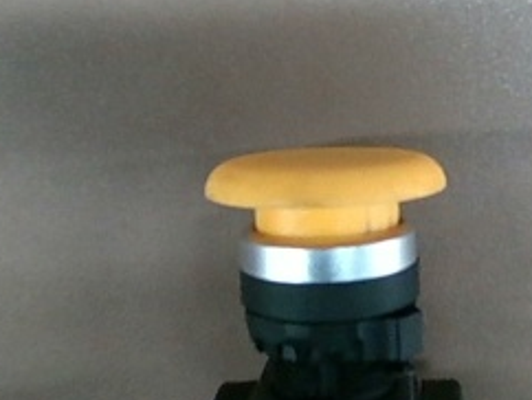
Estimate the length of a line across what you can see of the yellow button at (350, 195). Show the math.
Actual size: about 3.7 cm
Edge pixels: (207, 195), (431, 195)
Size in the image = 431 - 207 = 224 px
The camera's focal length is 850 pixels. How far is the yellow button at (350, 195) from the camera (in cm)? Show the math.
Depth = focal length * actual size / size in the image = 850 * 3.7 / 224 = 14.0 cm
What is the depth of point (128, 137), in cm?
16.2
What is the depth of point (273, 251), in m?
0.133
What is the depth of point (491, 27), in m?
0.162
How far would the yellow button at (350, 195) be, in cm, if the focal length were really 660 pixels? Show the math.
Depth = focal length * actual size / size in the image = 660 * 3.7 / 224 = 10.9 cm
